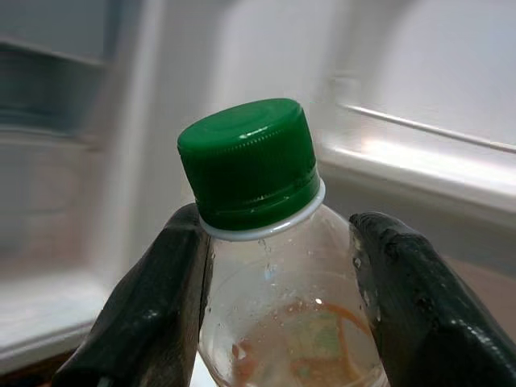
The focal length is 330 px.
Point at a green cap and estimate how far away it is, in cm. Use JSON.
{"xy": [247, 156], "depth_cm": 6.4}
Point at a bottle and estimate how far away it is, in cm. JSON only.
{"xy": [284, 322], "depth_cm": 9.4}
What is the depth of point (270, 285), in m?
0.088
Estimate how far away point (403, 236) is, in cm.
7.2
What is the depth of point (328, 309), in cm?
9.0
